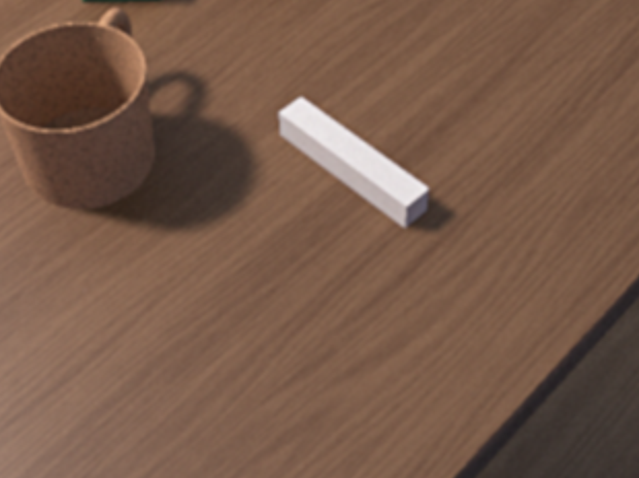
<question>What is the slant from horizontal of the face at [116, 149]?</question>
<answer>87°</answer>
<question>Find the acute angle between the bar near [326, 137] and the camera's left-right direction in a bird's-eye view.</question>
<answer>45°</answer>
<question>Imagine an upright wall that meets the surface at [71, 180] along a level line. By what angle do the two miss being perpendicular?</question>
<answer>87°</answer>
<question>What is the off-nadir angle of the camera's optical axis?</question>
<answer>37°</answer>
